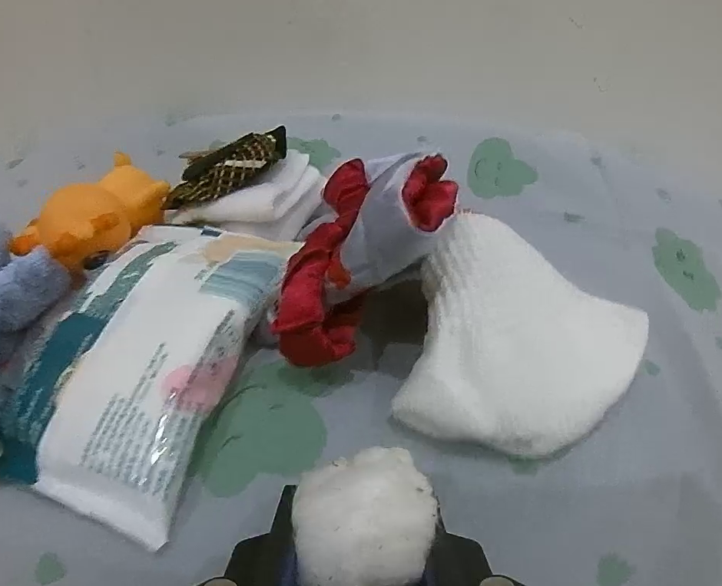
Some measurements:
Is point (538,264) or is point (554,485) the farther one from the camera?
point (538,264)
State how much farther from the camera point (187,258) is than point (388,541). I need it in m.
0.105
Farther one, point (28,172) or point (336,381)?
point (28,172)
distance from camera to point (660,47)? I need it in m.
0.269
